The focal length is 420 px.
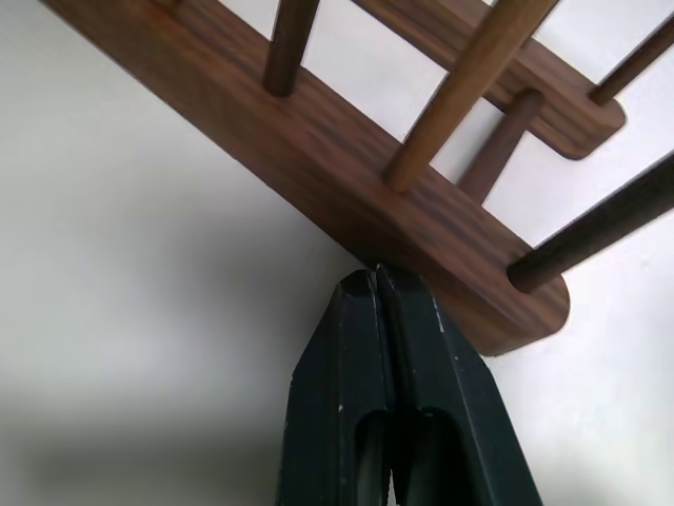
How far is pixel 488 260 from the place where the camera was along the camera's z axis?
0.309 feet

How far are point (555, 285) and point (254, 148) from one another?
80mm

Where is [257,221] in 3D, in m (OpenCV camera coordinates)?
(-0.018, -0.008, 0.104)

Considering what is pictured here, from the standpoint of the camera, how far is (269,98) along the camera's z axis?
0.323ft

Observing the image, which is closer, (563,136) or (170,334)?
(170,334)

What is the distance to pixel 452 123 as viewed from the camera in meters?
0.08

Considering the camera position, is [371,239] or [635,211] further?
[371,239]

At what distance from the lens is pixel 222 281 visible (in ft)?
0.31

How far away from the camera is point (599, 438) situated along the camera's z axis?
4.07 inches

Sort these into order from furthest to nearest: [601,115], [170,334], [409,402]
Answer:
[601,115], [170,334], [409,402]

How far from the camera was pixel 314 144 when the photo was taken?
0.312ft

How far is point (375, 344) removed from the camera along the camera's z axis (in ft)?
0.22

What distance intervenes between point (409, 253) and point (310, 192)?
2.8 cm

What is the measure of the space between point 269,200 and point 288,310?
0.03 m

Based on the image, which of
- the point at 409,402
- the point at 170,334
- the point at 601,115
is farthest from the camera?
the point at 601,115

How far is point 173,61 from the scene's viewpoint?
0.338ft

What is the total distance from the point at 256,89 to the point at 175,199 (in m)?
0.03

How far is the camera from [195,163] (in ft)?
0.35

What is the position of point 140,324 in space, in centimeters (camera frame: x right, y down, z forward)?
(-4.0, 1.5, 8.6)

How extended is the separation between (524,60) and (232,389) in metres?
0.15

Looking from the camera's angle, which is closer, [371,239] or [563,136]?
[371,239]

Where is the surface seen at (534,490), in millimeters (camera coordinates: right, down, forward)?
(26, 30, 52)

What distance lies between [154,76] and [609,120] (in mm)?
154
